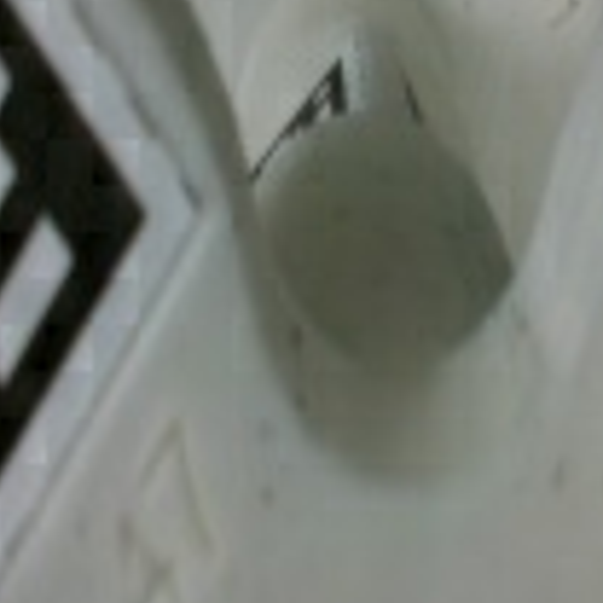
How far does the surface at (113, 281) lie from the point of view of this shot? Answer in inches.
The camera is 2.2 in from the surface at (113, 281).

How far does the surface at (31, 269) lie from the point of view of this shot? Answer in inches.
The camera is 2.2 in from the surface at (31, 269).

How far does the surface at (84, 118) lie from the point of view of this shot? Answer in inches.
The camera is 2.1 in from the surface at (84, 118).

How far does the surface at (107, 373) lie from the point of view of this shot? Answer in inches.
The camera is 2.2 in from the surface at (107, 373).

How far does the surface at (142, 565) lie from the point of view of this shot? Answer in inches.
The camera is 2.4 in from the surface at (142, 565).

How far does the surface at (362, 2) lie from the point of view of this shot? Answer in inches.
The camera is 5.9 in from the surface at (362, 2).

